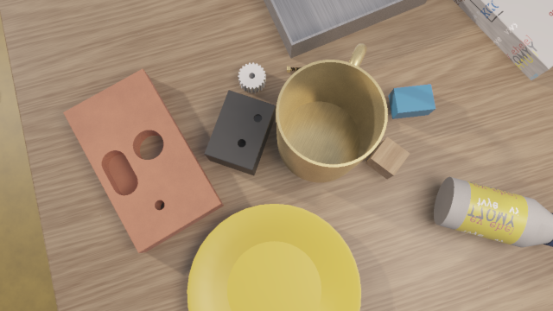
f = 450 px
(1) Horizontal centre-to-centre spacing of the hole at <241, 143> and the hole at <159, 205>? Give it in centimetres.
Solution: 9.4
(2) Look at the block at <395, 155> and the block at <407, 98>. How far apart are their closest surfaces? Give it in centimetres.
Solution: 2.7
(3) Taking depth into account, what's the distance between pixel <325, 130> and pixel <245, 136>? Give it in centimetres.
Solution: 8.3
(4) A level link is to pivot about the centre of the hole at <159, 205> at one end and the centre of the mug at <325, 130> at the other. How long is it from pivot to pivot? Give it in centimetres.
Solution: 16.4
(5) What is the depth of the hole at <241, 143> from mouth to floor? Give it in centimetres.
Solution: 1.6
